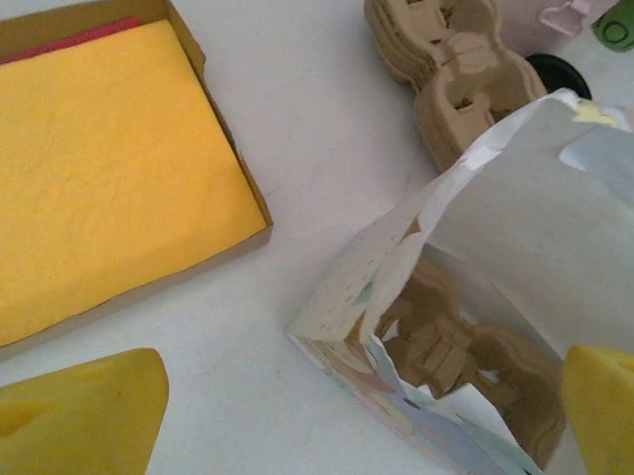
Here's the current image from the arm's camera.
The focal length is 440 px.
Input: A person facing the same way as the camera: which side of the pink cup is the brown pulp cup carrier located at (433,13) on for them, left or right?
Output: left
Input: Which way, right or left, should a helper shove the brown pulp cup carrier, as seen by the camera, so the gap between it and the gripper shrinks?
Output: left
